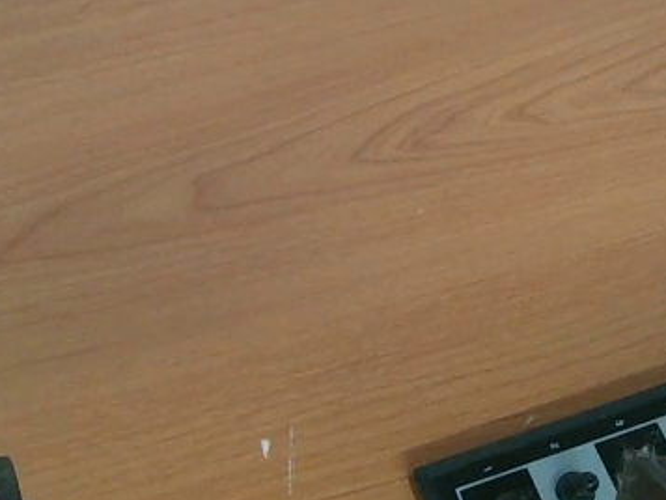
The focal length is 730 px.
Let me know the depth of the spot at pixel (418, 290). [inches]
14.5
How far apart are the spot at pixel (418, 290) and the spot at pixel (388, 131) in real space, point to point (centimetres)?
10.0
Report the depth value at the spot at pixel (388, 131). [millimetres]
416
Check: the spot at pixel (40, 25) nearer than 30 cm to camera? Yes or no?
no
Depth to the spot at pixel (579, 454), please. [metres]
0.316
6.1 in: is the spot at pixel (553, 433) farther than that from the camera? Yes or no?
yes
